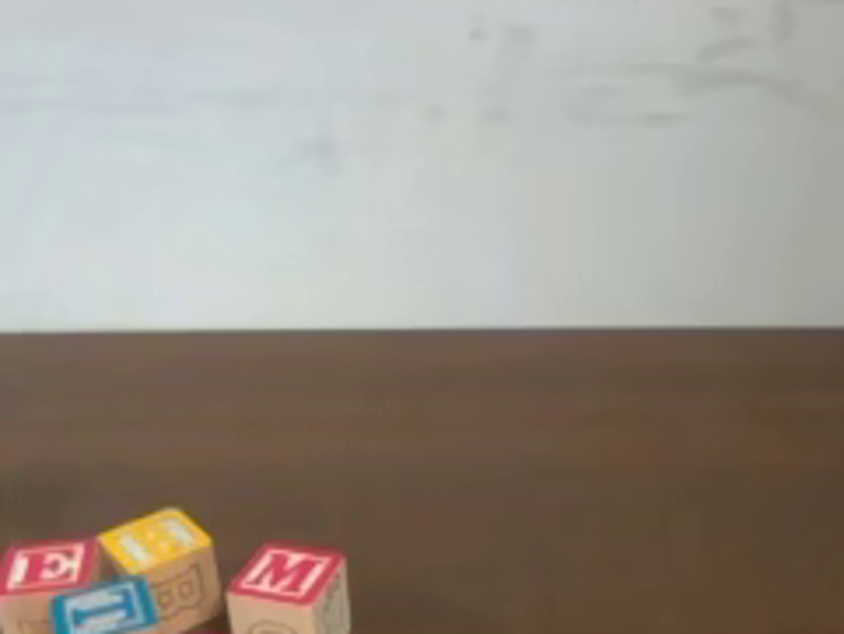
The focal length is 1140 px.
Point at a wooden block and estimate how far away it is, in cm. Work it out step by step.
Location: (288, 604)
Edges: (229, 611), (348, 611)
Size in the image = 348 − 229 = 119 px
True size ≈ 3.9 cm
Distance from the camera = focal length × true size ÷ size in the image = 1140 × 3.9 ÷ 119 = 37.4 cm
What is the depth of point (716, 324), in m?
0.636
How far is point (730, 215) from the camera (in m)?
0.603
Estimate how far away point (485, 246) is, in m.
0.611
